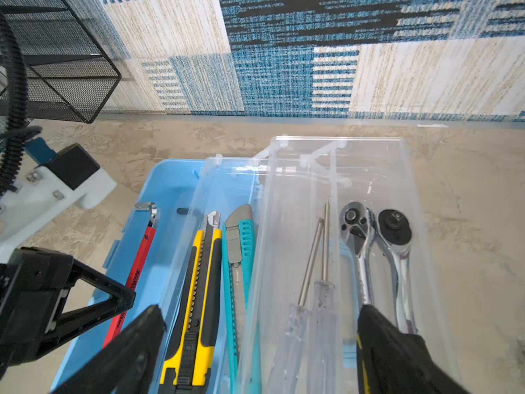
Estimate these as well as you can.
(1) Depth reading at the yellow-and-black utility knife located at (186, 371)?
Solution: 6.7 inches.
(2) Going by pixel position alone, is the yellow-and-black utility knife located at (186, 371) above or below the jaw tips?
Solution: Below.
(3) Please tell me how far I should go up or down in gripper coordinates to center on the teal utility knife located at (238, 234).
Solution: Down by 1.8 inches.
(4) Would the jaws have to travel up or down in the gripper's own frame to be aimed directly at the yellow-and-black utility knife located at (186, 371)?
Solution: Down.
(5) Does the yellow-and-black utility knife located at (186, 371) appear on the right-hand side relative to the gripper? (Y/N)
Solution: N.
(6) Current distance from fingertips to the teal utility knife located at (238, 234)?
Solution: 5.1 inches.
